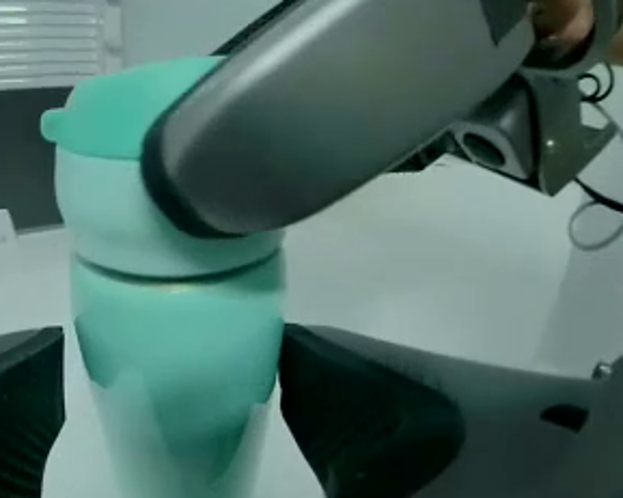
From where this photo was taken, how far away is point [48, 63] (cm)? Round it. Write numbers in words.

Thirty-five centimetres.

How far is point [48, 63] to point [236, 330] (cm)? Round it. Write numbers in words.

Fifty-eight centimetres.

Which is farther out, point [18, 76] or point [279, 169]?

Point [18, 76].

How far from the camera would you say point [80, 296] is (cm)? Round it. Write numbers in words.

Six centimetres.

